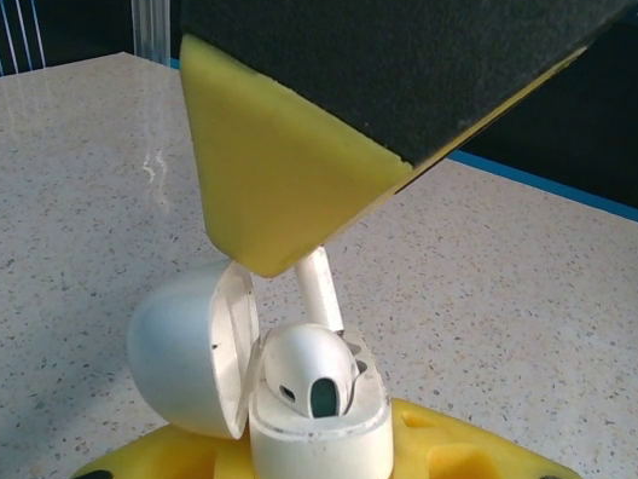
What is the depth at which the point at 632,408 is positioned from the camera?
10.76 inches

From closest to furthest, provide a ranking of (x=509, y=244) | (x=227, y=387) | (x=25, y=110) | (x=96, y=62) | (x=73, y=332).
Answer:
(x=227, y=387) < (x=73, y=332) < (x=509, y=244) < (x=25, y=110) < (x=96, y=62)

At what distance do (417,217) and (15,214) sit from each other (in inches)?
12.49

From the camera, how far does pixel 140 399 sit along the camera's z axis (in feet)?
0.746

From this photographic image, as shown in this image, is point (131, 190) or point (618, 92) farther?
point (618, 92)

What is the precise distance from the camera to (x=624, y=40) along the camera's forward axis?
0.475 meters

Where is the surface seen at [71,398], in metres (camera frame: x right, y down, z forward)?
(-0.119, 0.076, 0.222)

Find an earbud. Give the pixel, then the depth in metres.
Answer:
(320, 290), 0.084 metres

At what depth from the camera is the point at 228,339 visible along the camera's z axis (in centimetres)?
6.6

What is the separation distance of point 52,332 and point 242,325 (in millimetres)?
223

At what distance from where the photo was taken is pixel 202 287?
6.5 cm

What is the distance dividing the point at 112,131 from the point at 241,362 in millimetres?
456

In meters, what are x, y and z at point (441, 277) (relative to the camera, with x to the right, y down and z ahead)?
(0.092, 0.029, 0.351)

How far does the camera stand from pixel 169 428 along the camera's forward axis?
7.2 cm

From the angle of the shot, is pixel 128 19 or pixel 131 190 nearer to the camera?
pixel 131 190

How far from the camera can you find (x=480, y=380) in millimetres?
273

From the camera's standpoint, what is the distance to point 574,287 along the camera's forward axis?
1.210 ft
